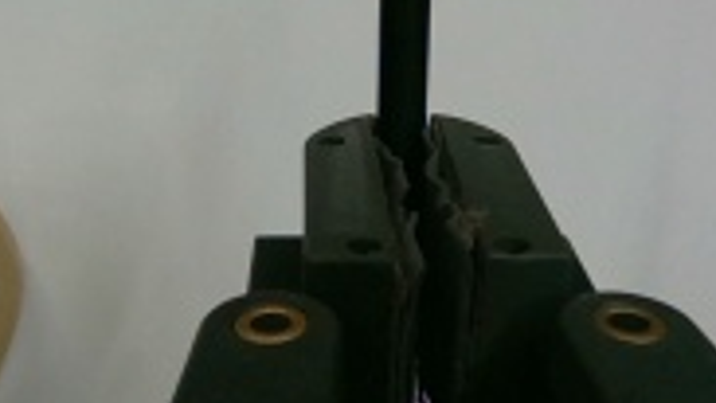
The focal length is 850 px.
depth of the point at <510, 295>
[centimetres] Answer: The depth is 8.0 centimetres.
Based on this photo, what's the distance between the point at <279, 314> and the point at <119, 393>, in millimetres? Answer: My estimate is 171 millimetres.
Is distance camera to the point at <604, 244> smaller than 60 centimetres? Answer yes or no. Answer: Yes.
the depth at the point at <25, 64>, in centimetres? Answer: The point at <25, 64> sits about 27.7 centimetres away.
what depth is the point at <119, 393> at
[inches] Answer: About 9.1 inches from the camera.
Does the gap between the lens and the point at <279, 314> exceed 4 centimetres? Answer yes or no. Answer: Yes.
